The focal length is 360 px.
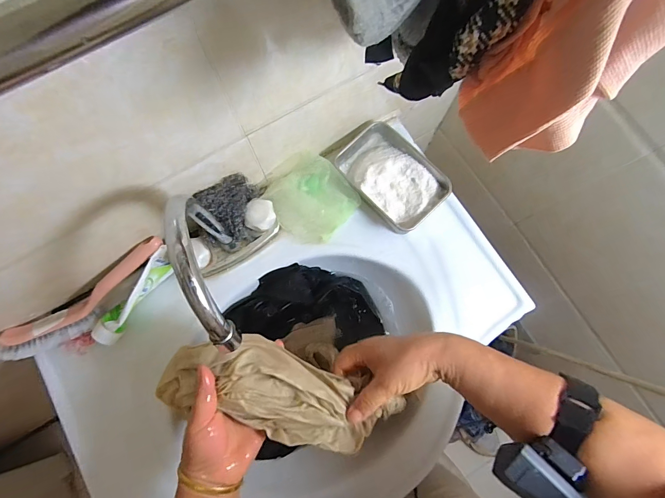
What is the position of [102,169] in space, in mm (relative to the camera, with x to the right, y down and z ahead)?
(-199, -69, 314)

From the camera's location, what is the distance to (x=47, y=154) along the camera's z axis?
10.56 inches

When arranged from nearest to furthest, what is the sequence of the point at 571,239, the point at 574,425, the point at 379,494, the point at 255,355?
the point at 574,425
the point at 255,355
the point at 379,494
the point at 571,239

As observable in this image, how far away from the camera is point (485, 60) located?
0.16m

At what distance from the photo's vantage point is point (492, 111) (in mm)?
166

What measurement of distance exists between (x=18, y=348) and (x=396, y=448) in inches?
19.42

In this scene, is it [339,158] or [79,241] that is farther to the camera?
[339,158]

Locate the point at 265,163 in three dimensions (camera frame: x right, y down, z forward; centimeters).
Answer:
(-8.7, -11.0, 46.9)

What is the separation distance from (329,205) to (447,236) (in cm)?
17.7

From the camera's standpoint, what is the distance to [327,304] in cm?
55.3

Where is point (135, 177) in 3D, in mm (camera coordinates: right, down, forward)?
(-187, -68, 344)

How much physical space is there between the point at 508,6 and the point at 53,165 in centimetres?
32.0

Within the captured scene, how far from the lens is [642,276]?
49.2cm

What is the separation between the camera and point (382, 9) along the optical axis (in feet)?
0.44

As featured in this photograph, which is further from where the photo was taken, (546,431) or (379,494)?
(379,494)

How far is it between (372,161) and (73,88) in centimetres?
36.4

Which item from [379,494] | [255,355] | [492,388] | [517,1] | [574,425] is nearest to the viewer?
[517,1]

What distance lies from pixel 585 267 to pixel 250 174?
21.21 inches

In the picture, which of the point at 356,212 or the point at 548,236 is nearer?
the point at 356,212

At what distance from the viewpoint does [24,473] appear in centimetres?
93.2

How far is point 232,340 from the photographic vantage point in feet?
1.04

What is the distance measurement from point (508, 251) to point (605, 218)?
278mm

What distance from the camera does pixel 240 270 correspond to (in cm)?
50.2
